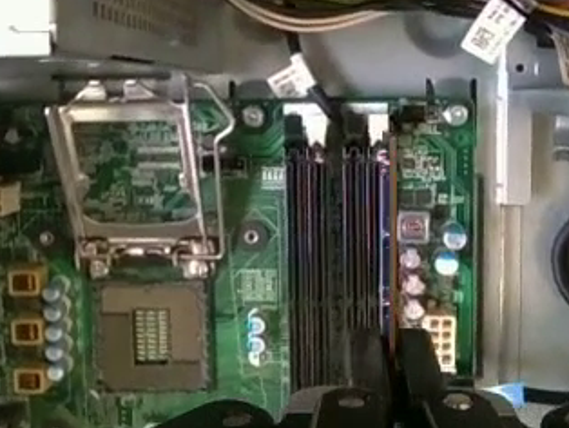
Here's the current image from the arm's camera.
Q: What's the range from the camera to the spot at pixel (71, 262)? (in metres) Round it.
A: The spot at pixel (71, 262) sits about 0.27 m away.
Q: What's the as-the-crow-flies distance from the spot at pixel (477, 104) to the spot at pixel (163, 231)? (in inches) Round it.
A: Looks like 5 in.
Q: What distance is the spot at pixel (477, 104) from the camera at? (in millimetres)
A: About 256 mm.
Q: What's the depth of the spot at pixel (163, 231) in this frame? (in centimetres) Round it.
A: Somewhere near 26 cm.
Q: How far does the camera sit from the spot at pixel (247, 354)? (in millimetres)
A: 271 mm or so.
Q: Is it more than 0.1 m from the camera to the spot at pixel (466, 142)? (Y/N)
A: Y.
